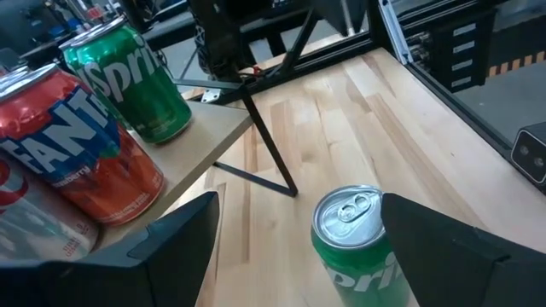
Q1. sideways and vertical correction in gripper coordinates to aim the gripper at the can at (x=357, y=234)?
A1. Right: 1.5 in, down: 1.8 in

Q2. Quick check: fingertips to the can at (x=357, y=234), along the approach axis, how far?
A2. 1.7 in

